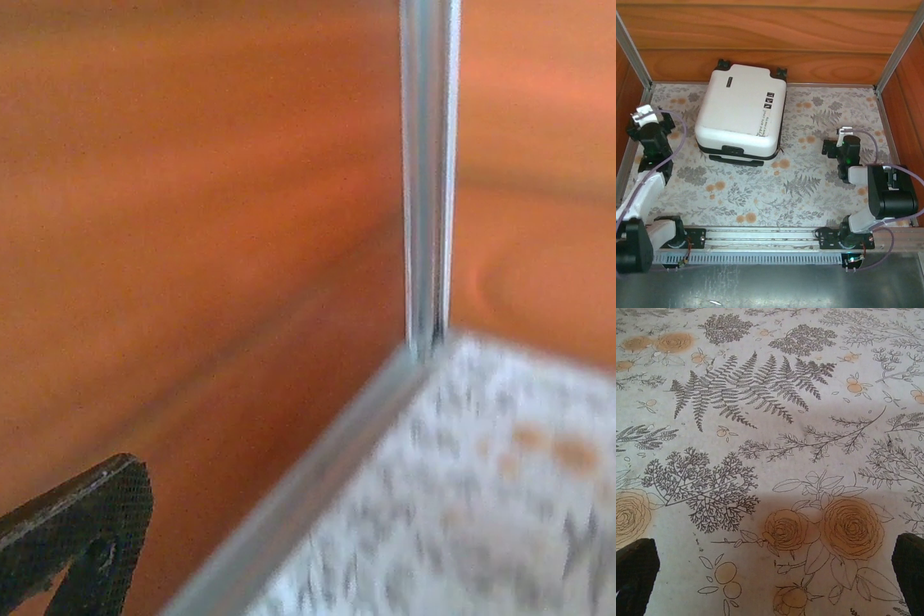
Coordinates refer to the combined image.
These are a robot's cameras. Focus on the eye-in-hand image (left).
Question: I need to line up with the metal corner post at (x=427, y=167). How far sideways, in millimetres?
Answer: Right: 40 millimetres

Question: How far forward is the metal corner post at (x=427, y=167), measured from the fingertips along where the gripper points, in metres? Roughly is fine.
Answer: ~0.43 metres

